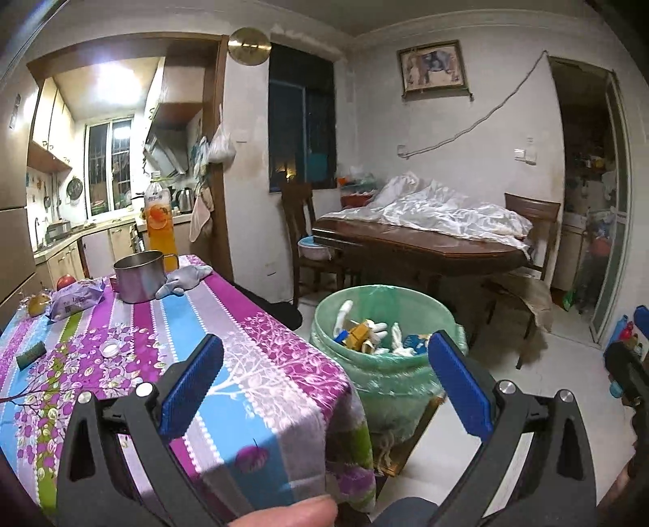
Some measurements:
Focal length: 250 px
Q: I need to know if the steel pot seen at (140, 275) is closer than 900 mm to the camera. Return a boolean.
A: true
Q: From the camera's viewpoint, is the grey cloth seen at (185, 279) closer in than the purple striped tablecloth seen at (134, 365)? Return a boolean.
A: false
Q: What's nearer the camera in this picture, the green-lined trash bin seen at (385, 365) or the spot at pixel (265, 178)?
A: the green-lined trash bin seen at (385, 365)
